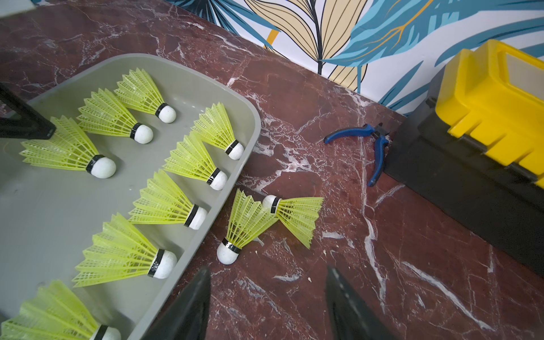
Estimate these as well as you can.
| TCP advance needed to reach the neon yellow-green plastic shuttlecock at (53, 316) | 1.0 inches |
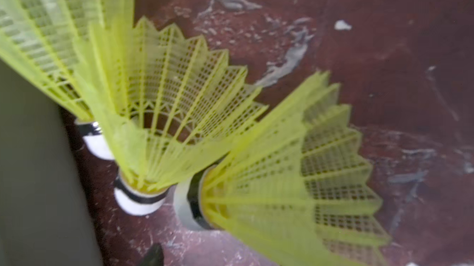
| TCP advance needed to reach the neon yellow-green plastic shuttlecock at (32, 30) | 0.9 inches |
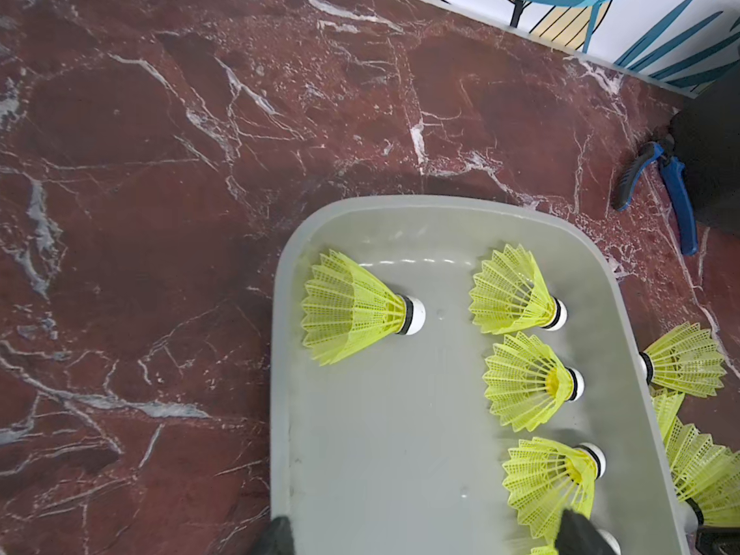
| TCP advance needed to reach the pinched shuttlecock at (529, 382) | 7.6 inches |
